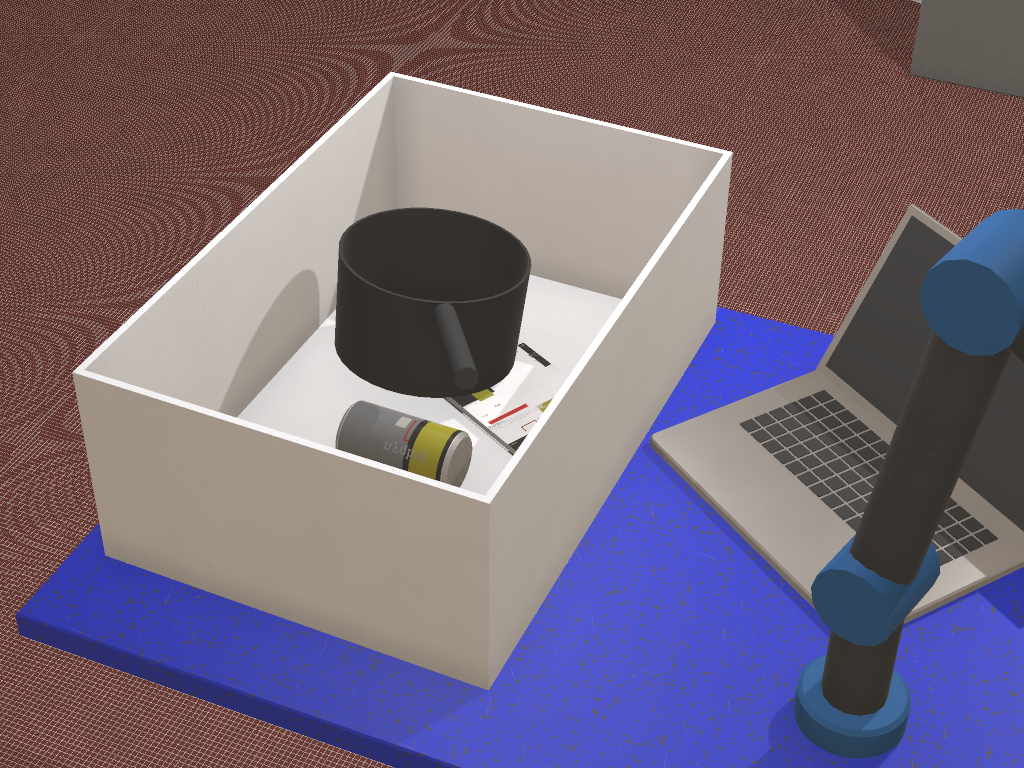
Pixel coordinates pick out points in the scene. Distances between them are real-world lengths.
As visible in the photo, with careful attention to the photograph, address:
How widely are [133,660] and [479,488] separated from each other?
14.90 inches

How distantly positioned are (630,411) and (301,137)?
2033 millimetres

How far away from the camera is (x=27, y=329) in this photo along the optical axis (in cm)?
310.6

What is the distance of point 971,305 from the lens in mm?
1189

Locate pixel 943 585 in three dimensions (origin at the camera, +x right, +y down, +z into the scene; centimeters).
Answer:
(40.0, 18.7, 164.5)

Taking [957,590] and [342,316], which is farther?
[342,316]

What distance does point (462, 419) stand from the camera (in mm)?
1840

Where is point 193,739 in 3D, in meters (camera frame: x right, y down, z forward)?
(-0.429, 0.478, 2.389)

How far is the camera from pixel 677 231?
1729mm

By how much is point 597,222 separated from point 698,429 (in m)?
0.285

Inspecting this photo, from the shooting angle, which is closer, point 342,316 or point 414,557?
point 414,557

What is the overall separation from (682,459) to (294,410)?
15.98 inches

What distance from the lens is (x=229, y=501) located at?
155.4 centimetres

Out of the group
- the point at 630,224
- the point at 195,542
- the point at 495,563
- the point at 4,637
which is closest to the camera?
the point at 495,563

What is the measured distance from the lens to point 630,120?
370.0 cm

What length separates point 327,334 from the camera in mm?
1953

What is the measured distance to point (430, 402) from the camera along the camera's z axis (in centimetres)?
186.2
